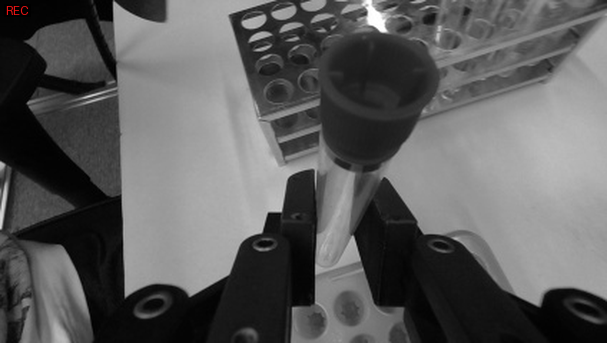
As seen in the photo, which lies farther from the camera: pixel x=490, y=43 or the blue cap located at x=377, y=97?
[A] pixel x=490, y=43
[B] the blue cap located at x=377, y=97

[A] pixel x=490, y=43

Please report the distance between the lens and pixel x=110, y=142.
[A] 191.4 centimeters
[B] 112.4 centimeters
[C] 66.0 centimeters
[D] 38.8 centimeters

[B] 112.4 centimeters

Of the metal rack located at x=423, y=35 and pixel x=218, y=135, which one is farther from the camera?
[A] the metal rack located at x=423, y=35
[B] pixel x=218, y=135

[B] pixel x=218, y=135

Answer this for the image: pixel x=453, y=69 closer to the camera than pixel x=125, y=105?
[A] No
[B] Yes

[B] Yes

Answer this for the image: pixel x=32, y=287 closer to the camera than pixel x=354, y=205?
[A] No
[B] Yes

[A] No

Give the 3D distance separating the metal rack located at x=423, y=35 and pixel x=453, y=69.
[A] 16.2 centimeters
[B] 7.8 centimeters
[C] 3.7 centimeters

[C] 3.7 centimeters

